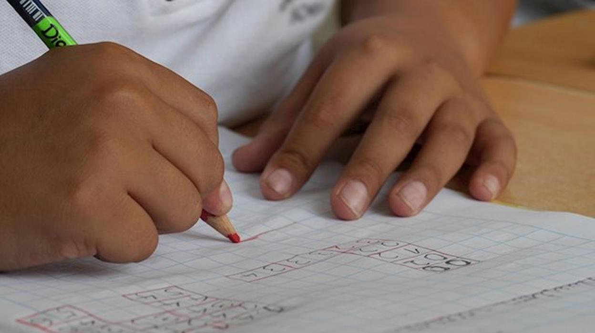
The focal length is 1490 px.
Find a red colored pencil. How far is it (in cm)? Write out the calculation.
Pixel: (221, 225)
Endpoints: (202, 211), (239, 238)
Apparent size = sqrt((239 - 202)**2 + (238 - 211)**2) = 46 px
Physical size ~ 1.3 cm
Depth = focal length * physical size / apparent size = 1490 * 1.3 / 46 = 42.1 cm
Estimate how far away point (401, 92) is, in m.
0.485
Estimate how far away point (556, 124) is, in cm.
53.6
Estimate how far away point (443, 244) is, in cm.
41.8
